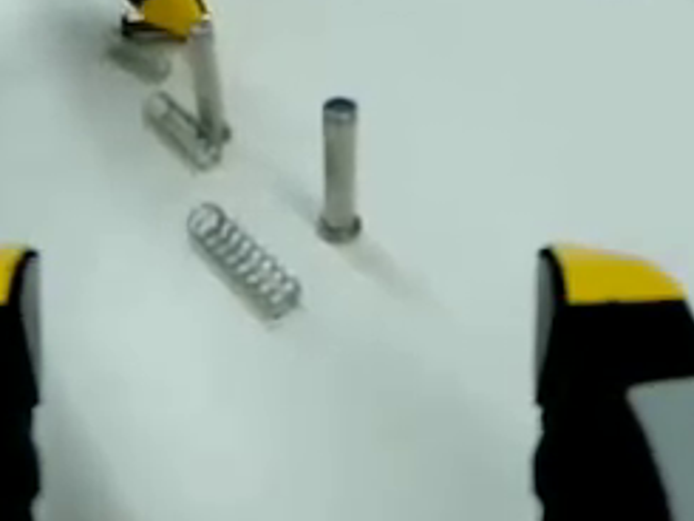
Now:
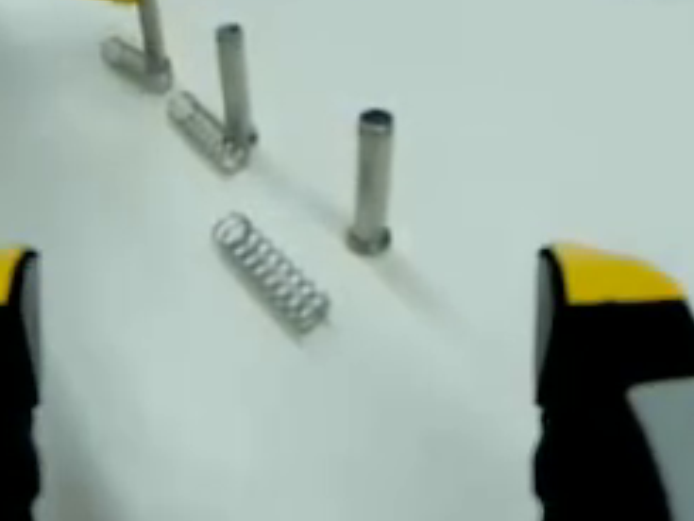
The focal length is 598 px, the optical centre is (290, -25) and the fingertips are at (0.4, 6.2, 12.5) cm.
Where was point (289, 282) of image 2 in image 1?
[261, 269]
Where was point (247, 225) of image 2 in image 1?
[220, 214]
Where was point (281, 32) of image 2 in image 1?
[256, 29]
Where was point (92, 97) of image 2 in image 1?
[73, 98]
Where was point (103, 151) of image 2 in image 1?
[85, 149]
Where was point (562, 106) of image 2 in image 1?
[534, 99]
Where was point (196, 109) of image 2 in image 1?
[171, 107]
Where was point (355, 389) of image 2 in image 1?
[330, 376]
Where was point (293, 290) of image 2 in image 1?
[264, 276]
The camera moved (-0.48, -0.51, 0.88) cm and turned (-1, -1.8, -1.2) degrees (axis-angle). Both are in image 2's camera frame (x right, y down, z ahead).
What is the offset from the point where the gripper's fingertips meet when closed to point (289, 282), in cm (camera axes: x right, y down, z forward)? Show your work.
Match in image 1: (261, 269)
Lens distortion: too large to triangulate
Estimated depth ≈ 17.7 cm
Right of the camera ≈ 0.0 cm
Down from the camera ≈ 10.1 cm
From the fingertips = (right, down, depth) − fingertips = (0.0, 10.1, 17.7) − (0.4, 6.2, 12.5) = (-0.4, 3.9, 5.2) cm
If I closed now, would that point be between the fingertips? no
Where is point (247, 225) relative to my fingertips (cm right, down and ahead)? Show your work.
Match in image 1: (220, 214)
Lens distortion: noticeable, but triangulation still works here
Without the rotation = (220, 214) rotated by (1, 1.8, 1.2) degrees = (235, 200)
Parallax in y = 200 − 225 = -25 px
Pixels from centre = 200 − (-25) = 225 px
Depth = (focal length × move down − pixels from centre × move ahead) / parallax = (598 × (-0.51) − 225 × 0.88) / (-25) = (-304.98 − 198) / (-25) = -502.98 / (-25) = 20.1 cm
Right of the camera ≈ -1.5 cm
Down from the camera ≈ 9.0 cm
From the fingertips = (right, down, depth) − fingertips = (-1.5, 9.0, 20.1) − (0.4, 6.2, 12.5) = (-1.9, 2.8, 7.6) cm
If I closed now, would that point be between the fingertips? no
